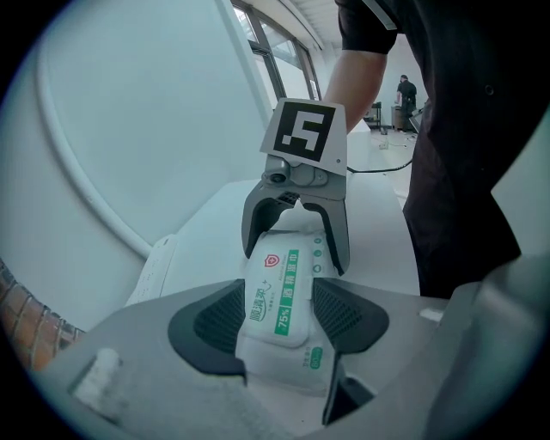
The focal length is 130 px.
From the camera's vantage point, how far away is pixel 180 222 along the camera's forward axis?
42.1 centimetres

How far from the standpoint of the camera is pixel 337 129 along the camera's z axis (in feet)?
0.32

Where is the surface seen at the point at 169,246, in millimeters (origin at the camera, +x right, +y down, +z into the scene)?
(-305, 86, 306)

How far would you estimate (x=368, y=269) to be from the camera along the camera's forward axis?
153 millimetres

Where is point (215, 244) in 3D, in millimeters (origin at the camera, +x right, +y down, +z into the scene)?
(-145, 67, 287)

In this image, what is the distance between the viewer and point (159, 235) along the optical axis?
1.164ft

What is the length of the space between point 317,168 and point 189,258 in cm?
33.5

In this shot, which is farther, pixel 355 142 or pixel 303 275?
pixel 355 142

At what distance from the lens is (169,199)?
0.38 meters

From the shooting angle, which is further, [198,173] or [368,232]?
[198,173]

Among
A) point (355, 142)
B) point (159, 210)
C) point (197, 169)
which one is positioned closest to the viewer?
point (159, 210)

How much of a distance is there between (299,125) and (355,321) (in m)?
0.15

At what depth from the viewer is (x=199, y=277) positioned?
0.745ft

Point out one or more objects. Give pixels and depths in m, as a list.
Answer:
- pack [279,296]: 0.112 m

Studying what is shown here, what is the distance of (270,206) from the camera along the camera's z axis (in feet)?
0.63

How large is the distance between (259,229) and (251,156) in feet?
2.07

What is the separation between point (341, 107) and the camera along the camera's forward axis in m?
0.09

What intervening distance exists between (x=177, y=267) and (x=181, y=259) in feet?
0.08
